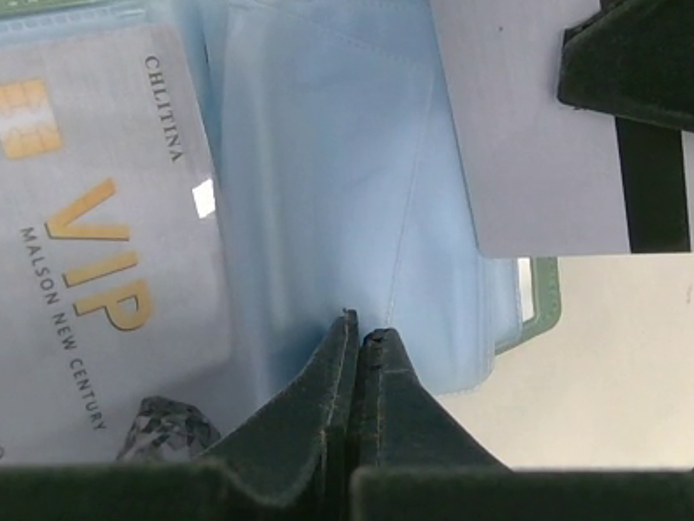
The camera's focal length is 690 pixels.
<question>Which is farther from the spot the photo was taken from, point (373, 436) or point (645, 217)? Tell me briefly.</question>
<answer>Between point (373, 436) and point (645, 217), the one lying at greater depth is point (645, 217).</answer>
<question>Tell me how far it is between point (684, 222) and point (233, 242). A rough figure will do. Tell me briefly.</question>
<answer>The distance of point (684, 222) from point (233, 242) is about 9 centimeters.</answer>
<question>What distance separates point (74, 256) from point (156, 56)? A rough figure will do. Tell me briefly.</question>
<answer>Point (74, 256) and point (156, 56) are 4 centimeters apart.</answer>
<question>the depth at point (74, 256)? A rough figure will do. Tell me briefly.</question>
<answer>From where the picture was taken, point (74, 256) is about 12 centimeters away.</answer>
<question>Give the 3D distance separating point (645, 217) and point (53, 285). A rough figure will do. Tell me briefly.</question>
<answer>A string stretched from point (645, 217) to point (53, 285) would measure 11 centimeters.</answer>
